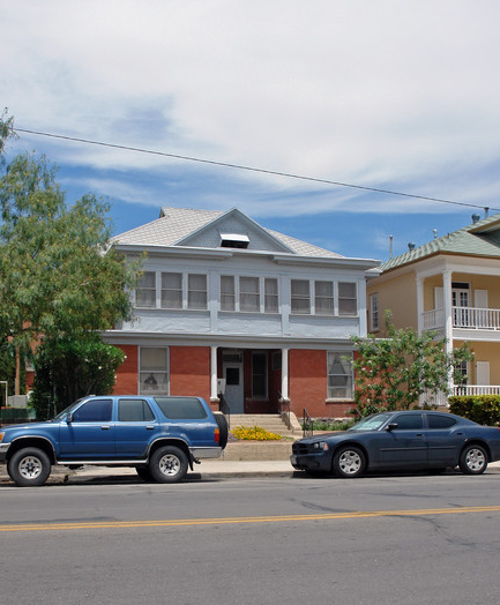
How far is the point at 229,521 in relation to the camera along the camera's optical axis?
10023 mm

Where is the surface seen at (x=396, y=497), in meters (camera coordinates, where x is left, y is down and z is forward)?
(-2.41, 3.20, 12.86)

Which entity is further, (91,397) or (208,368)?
(208,368)

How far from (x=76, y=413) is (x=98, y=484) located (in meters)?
1.61

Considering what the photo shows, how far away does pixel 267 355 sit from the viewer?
31.8m

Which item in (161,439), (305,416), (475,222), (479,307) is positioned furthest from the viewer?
(475,222)

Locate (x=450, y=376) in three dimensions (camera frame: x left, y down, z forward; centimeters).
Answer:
(-655, 244, 2571)

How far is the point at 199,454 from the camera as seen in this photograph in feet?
50.9

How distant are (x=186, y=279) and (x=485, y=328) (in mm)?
13178

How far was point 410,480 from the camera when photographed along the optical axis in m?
16.0

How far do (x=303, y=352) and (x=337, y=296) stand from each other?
9.08 ft

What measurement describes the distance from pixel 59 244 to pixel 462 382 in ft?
46.2

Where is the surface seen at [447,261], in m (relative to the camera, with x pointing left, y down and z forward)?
(-8.14, -1.68, 32.62)

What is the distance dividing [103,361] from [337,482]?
10459 mm

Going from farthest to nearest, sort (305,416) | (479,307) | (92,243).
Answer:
(479,307)
(305,416)
(92,243)

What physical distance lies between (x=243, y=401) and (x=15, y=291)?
51.7ft

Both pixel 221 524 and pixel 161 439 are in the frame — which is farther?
pixel 161 439

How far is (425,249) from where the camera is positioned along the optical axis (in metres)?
35.4

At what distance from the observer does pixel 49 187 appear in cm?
2047

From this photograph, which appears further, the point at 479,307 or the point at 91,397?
the point at 479,307

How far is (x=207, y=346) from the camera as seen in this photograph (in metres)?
29.4

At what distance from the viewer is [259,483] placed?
16.1 m

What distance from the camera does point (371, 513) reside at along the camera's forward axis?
10887mm
